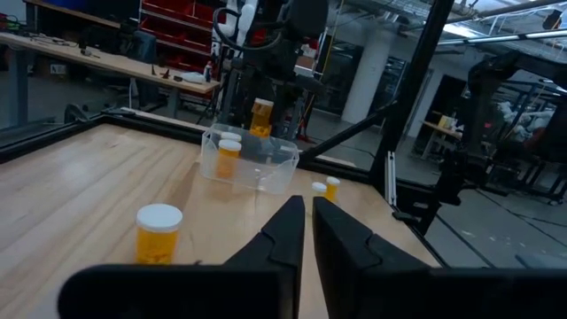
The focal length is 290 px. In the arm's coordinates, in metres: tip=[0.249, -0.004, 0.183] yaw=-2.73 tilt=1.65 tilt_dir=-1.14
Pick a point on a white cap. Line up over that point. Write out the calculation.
White cap: at (158, 217)
Where the gripper would land: below the image
Gap right in the image: about -0.114 m
Gap up in the image: about 0.166 m
Image right, in the arm's axes = (cos(yaw), sin(yaw)) = (cos(-2.73), sin(-2.73)) = (-0.916, -0.400)
Image up, in the arm's axes = (-sin(yaw), cos(yaw)) = (0.400, -0.916)
Move = gap right * image right + gap up * image up = -0.114 * (-0.916, -0.400) + 0.166 * (0.400, -0.916) = (0.171, -0.106) m
Target = tip + move = (0.249, -0.004) + (0.171, -0.106) = (0.420, -0.110) m
Length of the move = sqrt(0.171^2 + (-0.106)^2) = 0.201 m
Lined up before the move (within 0.02 m)? 0.201 >= 0.02, so no
